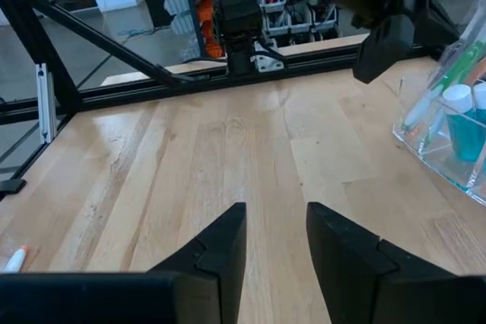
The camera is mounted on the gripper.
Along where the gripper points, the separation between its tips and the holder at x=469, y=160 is 18 cm.
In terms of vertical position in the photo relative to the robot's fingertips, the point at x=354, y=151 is further up.
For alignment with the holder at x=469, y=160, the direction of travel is right.
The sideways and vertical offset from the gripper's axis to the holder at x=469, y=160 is 22 cm right and 5 cm down.
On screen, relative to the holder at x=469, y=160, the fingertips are lower.
